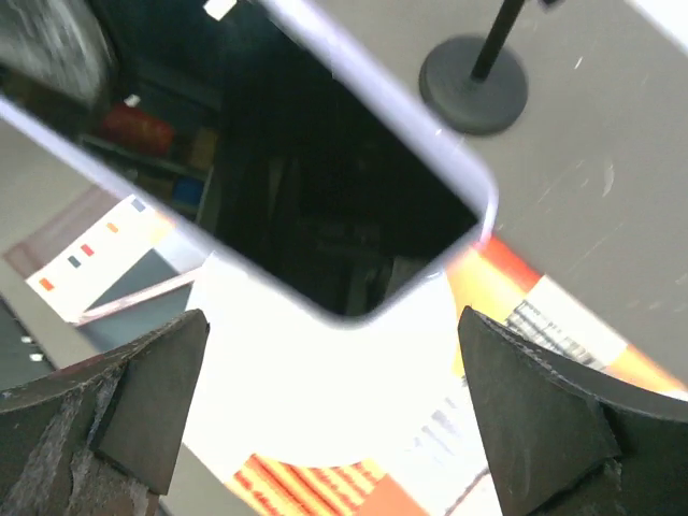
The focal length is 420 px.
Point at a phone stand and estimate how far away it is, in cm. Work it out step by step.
Position in the image: (474, 84)
Edge pixels: (420, 72), (523, 66)
Apparent span = sqrt((523 - 420)^2 + (72 - 66)^2) = 103 px
Physical span: about 10.8 cm
Depth = focal length * physical span / apparent span = 420 * 10.8 / 103 = 44.0 cm
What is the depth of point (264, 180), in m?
0.13
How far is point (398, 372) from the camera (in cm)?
33.5
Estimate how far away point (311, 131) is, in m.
0.12
